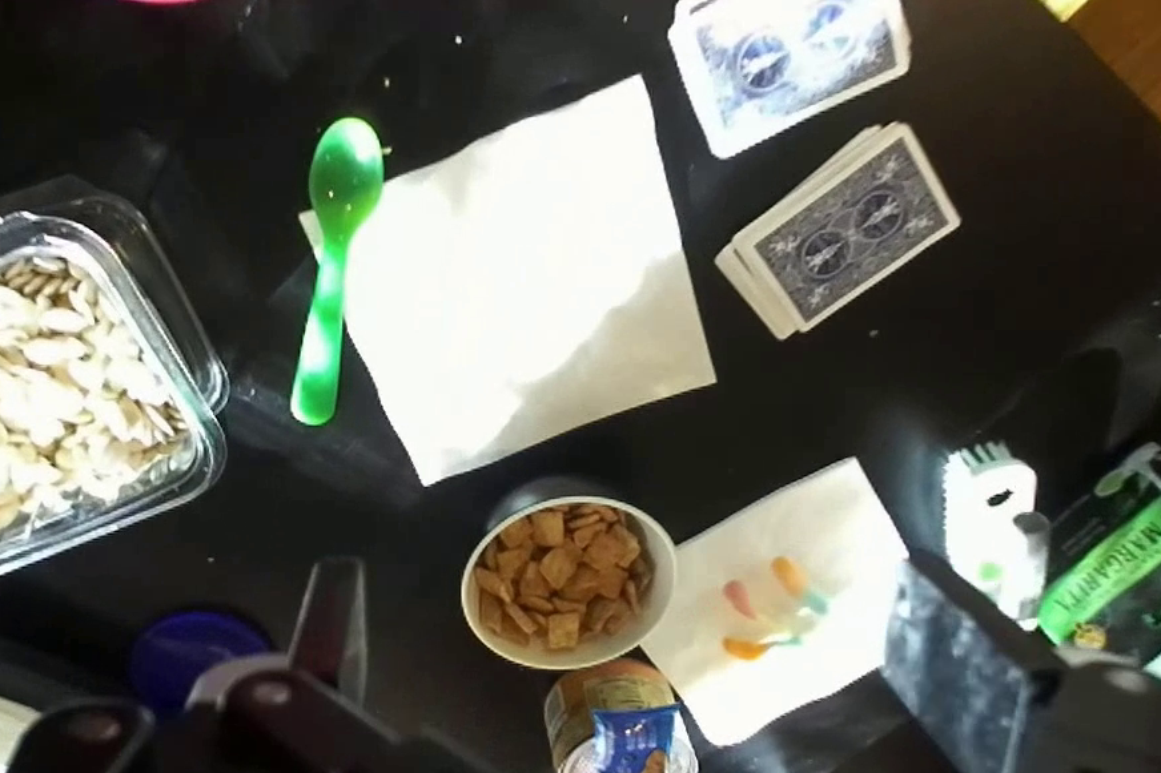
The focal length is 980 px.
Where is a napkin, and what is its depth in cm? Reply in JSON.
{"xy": [521, 296], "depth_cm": 48.2}
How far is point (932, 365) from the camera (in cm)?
51.2
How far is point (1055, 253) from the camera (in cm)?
48.2
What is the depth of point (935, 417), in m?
0.530
